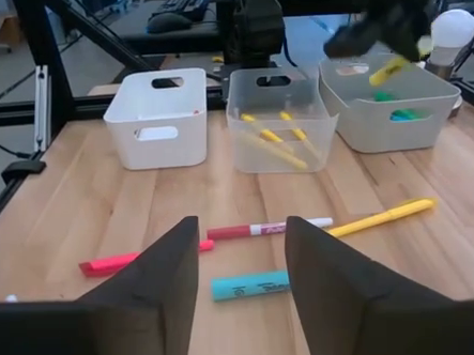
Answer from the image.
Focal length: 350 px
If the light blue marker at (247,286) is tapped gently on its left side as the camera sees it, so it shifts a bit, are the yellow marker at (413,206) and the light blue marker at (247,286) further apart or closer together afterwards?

Closer together

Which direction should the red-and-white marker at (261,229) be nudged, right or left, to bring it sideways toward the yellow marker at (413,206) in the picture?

Right

